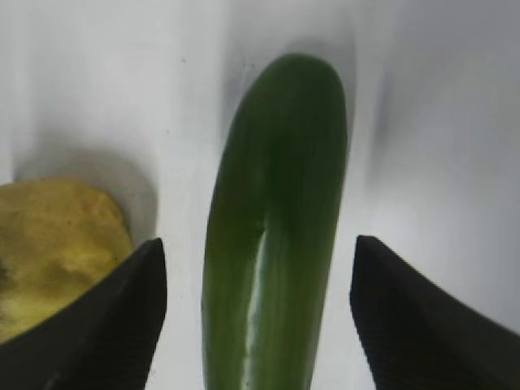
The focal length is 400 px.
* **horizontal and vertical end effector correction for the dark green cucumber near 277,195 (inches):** right 0.2, then up 0.7
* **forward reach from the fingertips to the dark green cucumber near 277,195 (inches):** 0.4
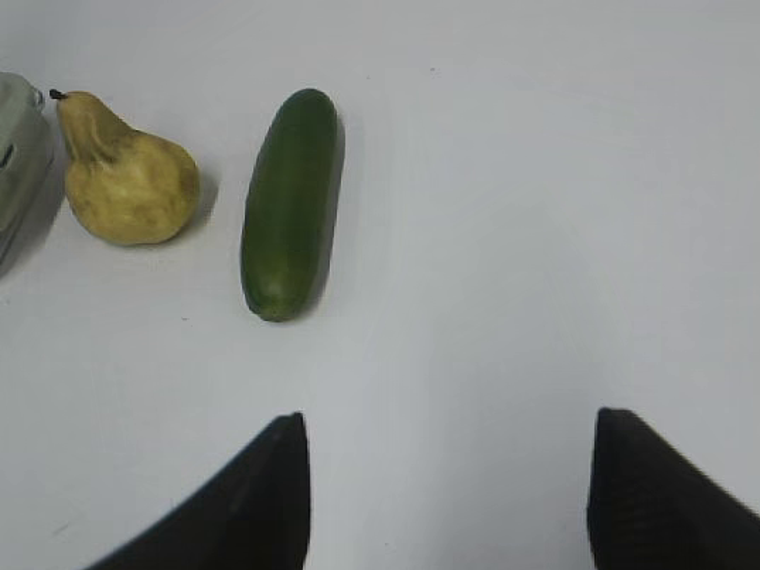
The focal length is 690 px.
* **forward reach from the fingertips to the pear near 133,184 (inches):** 11.1
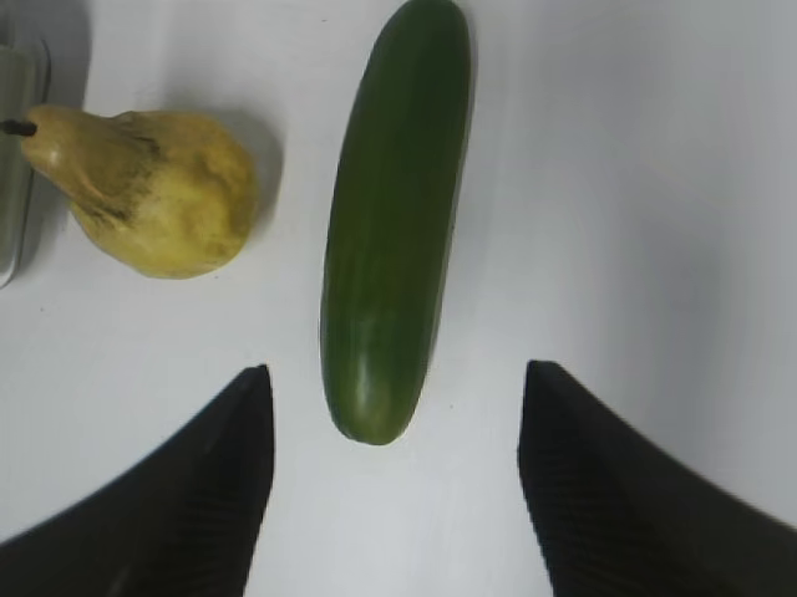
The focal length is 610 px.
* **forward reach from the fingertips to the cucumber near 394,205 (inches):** 4.4
